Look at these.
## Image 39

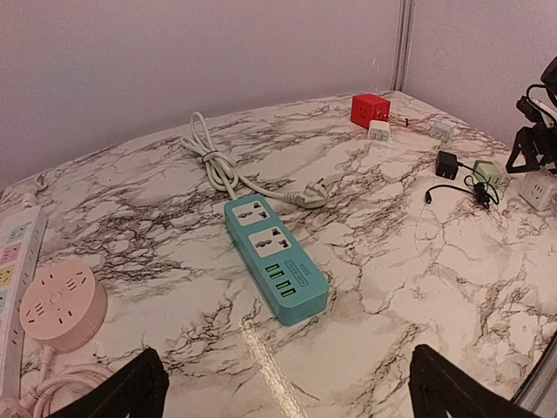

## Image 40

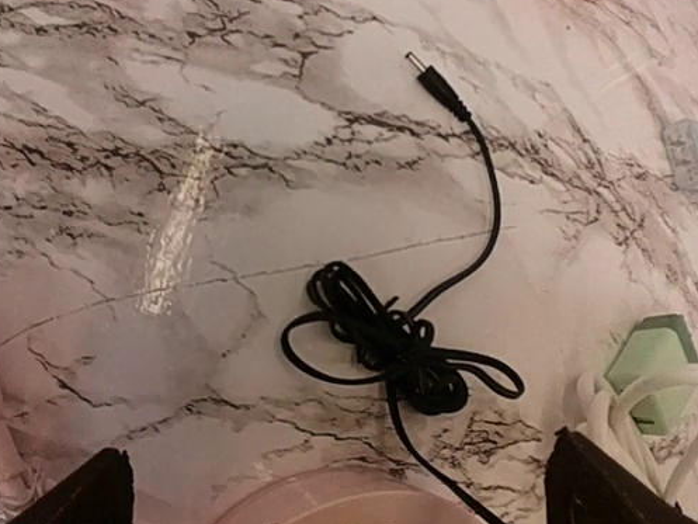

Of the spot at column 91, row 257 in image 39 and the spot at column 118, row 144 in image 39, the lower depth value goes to the spot at column 91, row 257 in image 39.
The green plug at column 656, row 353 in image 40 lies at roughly 18.4cm from the camera.
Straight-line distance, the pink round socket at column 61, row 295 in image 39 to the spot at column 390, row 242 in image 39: 36.6cm.
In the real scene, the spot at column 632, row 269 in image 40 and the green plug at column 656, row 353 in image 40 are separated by 5.4cm, point to point.
